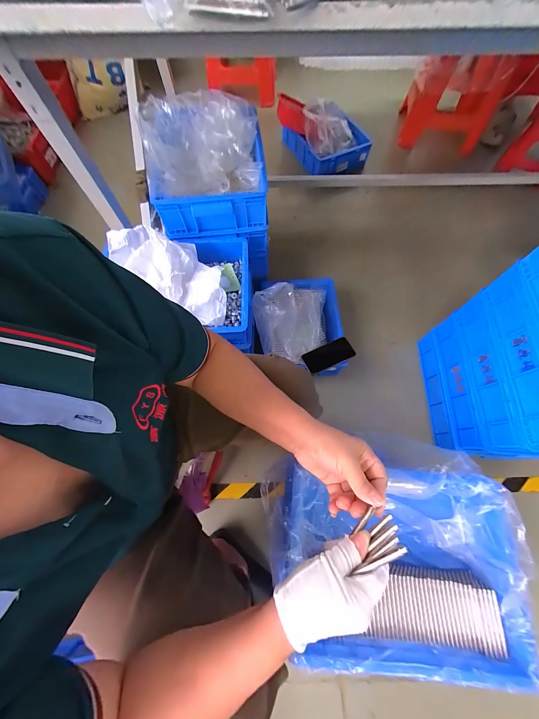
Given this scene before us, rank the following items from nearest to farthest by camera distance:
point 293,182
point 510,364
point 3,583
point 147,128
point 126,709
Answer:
point 3,583
point 126,709
point 510,364
point 147,128
point 293,182

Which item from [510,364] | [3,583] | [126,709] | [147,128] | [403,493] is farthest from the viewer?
[147,128]

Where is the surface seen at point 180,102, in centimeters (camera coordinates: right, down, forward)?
(-24.1, -69.4, 67.1)

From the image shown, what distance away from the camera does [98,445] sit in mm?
191

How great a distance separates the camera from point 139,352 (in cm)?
22.9

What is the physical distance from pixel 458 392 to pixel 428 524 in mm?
380

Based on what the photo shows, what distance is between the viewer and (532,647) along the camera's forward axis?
0.402 meters

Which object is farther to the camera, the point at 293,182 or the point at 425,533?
the point at 293,182

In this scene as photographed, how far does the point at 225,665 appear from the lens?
0.239 metres

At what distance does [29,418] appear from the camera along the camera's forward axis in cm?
15.3

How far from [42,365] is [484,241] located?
1.770 m

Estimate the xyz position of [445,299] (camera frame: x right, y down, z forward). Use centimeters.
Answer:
(102.8, -35.1, 145.3)

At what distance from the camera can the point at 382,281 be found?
4.586 ft

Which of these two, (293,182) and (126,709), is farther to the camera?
(293,182)

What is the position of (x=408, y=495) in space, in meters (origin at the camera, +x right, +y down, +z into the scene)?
(0.294, 0.288, 0.527)

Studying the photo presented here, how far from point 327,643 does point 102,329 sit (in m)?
0.610

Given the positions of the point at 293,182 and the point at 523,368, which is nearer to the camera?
the point at 523,368

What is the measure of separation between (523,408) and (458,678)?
0.490 meters

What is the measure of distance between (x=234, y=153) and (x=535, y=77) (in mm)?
1613

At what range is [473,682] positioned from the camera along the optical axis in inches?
15.33

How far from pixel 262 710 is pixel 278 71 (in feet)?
8.357

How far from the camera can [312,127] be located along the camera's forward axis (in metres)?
1.206

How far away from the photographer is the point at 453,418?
0.740m
